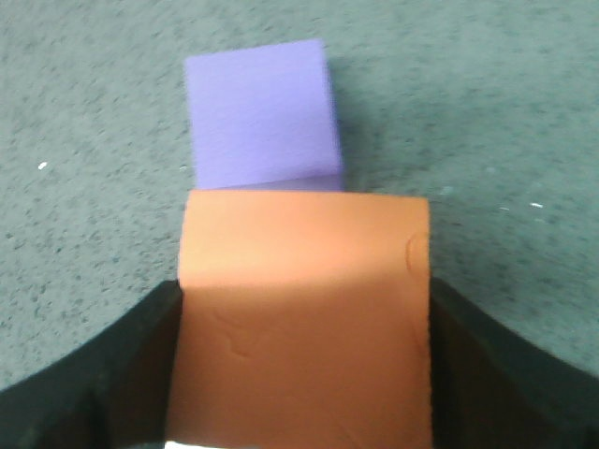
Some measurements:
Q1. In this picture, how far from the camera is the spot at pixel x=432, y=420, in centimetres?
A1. 9.9 cm or so.

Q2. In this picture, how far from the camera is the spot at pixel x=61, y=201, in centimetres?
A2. 26.3 cm or so.

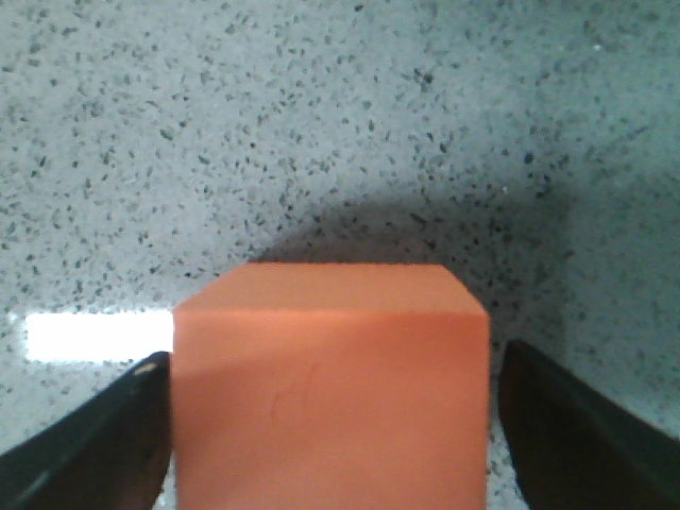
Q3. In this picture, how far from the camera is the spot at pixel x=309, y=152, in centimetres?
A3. 15.4 cm or so.

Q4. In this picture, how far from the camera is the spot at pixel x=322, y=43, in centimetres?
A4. 15.1 cm or so.

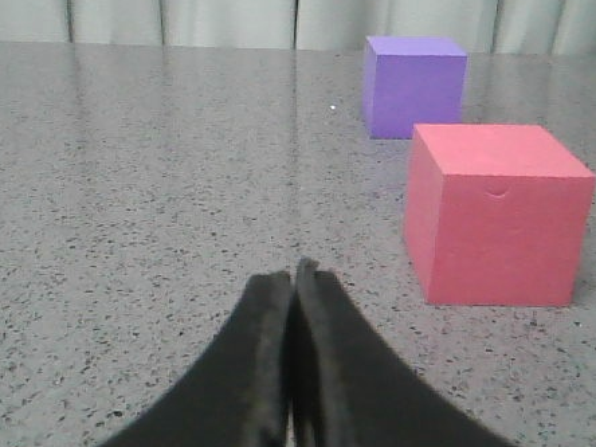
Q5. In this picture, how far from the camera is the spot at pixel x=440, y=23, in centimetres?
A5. 68.2 cm or so.

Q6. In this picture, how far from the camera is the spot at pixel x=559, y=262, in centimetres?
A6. 27.4 cm or so.

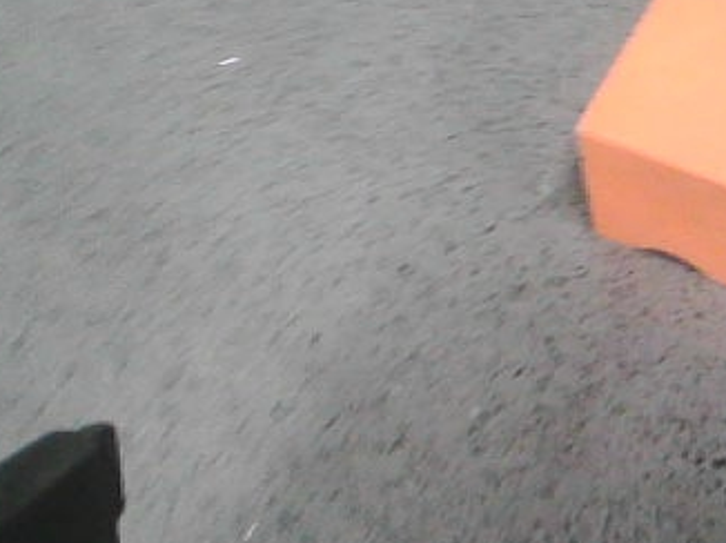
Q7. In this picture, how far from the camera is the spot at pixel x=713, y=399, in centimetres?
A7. 30.3 cm or so.

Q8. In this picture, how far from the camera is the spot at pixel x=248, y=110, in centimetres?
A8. 39.7 cm or so.

